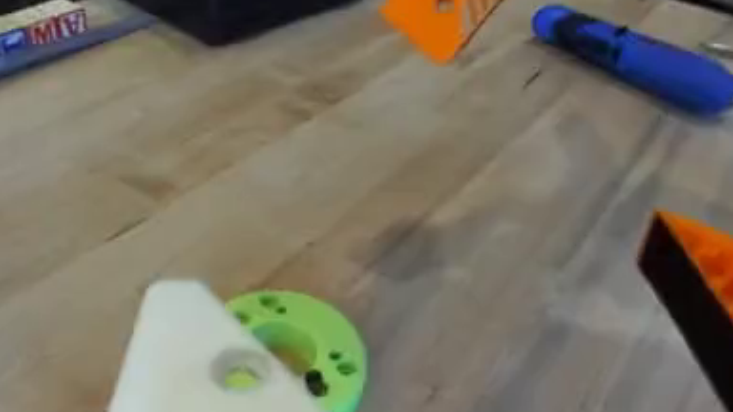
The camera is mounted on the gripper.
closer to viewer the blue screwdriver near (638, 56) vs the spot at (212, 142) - the spot at (212, 142)
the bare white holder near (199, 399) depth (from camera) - 0.106 m
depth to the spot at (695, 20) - 0.837 m
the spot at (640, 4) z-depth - 0.855 m
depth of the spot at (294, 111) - 0.565 m
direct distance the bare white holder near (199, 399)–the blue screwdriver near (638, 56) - 0.631 m
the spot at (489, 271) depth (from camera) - 0.437 m
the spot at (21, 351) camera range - 0.342 m
